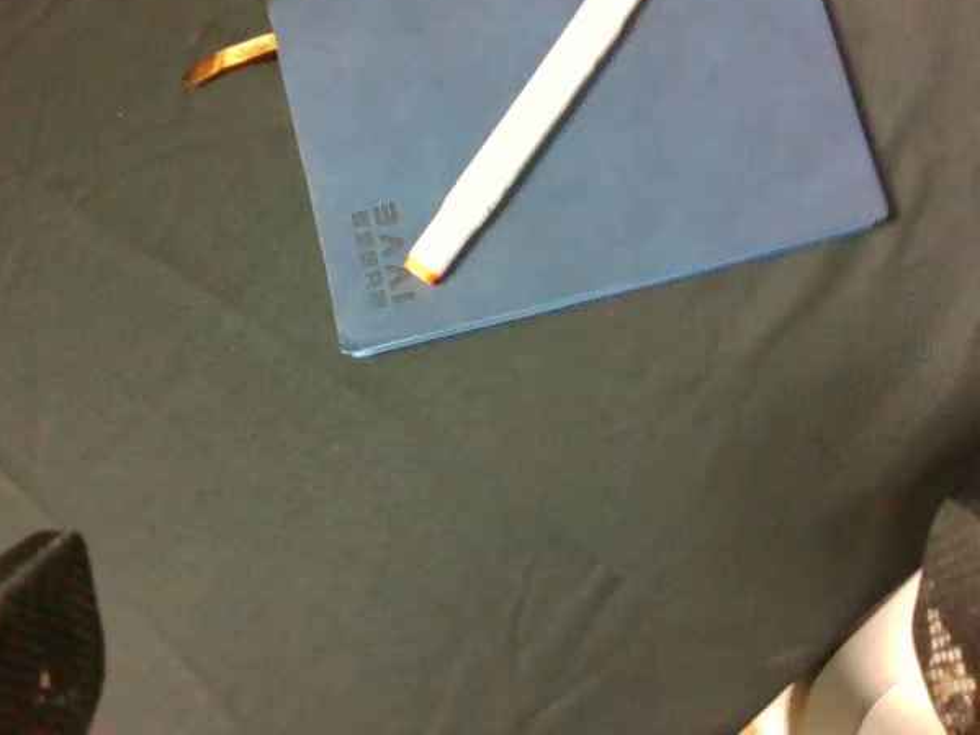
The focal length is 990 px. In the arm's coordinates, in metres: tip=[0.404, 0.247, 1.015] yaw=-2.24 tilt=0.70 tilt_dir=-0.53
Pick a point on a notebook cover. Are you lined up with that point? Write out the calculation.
Notebook cover: at (712, 146)
Where the gripper would land if lowered straight down: (557, 622)
Gap right in the picture ≈ 0.068 m
Gap up in the picture ≈ 0.176 m
Picture right, in the arm's axes = (cos(yaw), sin(yaw)) = (cos(-2.24), sin(-2.24)) = (-0.620, -0.784)
Picture up, in the arm's axes = (-sin(yaw), cos(yaw)) = (0.784, -0.620)
Move = gap right * picture right + gap up * picture up = 0.068 * (-0.620, -0.784) + 0.176 * (0.784, -0.620) = (0.096, -0.162) m
Goal = tip + move = (0.404, 0.247) + (0.096, -0.162) = (0.500, 0.085) m
Distance to move = sqrt(0.096^2 + (-0.162)^2) = 0.188 m
Lined up (within 0.02 m)? 0.188 >= 0.02, so no
